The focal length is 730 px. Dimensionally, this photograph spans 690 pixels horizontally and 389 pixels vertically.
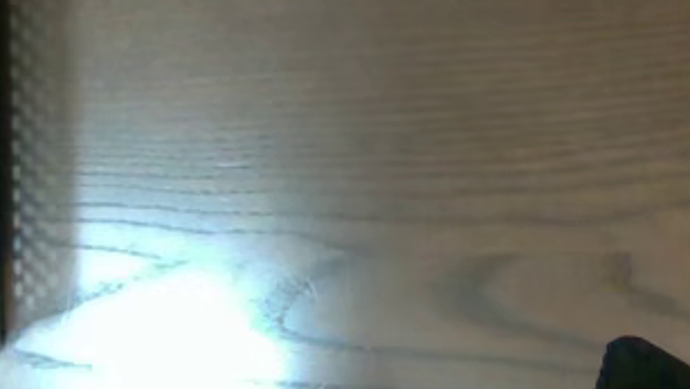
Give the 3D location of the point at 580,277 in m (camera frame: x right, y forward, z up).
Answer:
(0.114, 0.377, -0.040)

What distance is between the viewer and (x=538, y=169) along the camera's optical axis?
1.191ft

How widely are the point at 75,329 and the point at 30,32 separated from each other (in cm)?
15.1

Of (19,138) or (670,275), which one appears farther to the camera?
(670,275)

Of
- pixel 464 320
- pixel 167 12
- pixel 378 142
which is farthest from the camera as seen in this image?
pixel 464 320

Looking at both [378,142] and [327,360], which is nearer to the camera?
[378,142]

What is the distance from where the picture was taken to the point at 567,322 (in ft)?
1.255

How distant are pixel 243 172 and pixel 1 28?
0.136 metres

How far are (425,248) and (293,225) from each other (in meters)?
0.066

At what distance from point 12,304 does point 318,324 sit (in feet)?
0.511

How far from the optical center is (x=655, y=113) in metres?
0.360

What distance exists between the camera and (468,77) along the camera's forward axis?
35.0 cm

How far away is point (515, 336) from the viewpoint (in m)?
0.383

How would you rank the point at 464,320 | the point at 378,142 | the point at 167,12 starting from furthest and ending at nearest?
1. the point at 464,320
2. the point at 378,142
3. the point at 167,12

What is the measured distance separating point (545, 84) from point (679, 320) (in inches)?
5.39

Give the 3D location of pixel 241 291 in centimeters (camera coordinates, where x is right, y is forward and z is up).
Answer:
(-5.3, 36.9, -4.8)

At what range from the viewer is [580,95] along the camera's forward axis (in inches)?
14.00

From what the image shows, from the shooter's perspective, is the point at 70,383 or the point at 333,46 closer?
the point at 333,46

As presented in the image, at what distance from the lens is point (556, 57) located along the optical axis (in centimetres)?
35.0

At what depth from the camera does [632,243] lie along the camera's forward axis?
375 millimetres

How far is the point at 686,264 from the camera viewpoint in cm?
37.9

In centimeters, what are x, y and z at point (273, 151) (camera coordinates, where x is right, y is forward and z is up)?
(-3.5, 35.3, 2.1)

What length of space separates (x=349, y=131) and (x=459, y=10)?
0.077 meters
